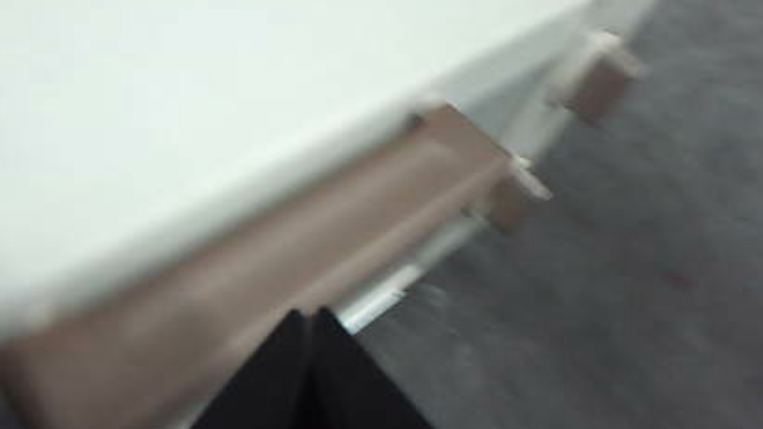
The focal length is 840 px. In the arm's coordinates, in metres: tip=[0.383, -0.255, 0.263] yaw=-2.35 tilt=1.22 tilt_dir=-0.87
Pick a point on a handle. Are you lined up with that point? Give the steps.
Handle: at (262, 285)
Where the gripper would land, going straight down: (278, 427)
Gap right in the picture ≈ -0.003 m
Gap up in the picture ≈ 0.037 m
Picture right, in the arm's axes = (cos(yaw), sin(yaw)) = (cos(-2.35), sin(-2.35)) = (-0.703, -0.711)
Picture up, in the arm's axes = (-sin(yaw), cos(yaw)) = (0.711, -0.703)
Move = gap right × picture right + gap up × picture up = -0.003 × (-0.703, -0.711) + 0.037 × (0.711, -0.703) = (0.028, -0.024) m
Target = tip + move = (0.383, -0.255) + (0.028, -0.024) = (0.411, -0.279) m
Distance to move = √(0.028² + (-0.024)²) = 0.037 m
Lined up (within 0.02 m)? 0.037 ≥ 0.02, so no
